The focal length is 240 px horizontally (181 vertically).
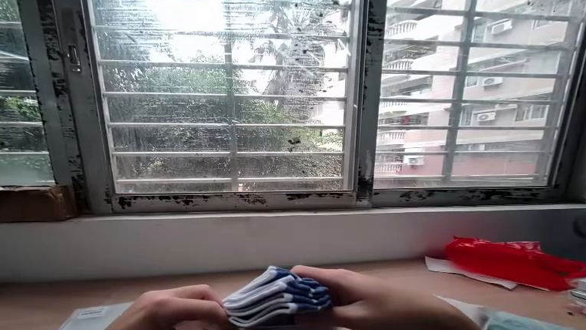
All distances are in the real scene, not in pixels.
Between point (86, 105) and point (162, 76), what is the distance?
5.280 m

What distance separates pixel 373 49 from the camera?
769 millimetres

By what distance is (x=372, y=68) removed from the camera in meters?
0.764

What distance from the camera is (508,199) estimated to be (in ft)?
3.218

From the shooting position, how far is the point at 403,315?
0.176m

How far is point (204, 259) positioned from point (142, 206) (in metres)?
0.279

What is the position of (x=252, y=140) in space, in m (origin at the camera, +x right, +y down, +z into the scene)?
(-0.122, -0.093, 0.724)

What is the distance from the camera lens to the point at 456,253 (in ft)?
2.117

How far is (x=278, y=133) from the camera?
28.99 inches

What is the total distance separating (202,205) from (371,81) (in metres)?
0.666

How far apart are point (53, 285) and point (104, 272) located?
0.182 meters

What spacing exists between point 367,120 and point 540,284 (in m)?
0.690

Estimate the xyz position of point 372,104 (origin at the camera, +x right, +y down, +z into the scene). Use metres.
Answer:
(0.221, -0.220, 0.774)

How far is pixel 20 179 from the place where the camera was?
1.969 ft

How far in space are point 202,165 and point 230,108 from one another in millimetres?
224

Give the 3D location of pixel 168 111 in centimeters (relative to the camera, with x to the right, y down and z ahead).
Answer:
(-34.3, -18.9, 67.7)

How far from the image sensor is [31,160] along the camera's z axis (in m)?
0.603

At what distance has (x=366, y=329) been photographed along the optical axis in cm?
17.6
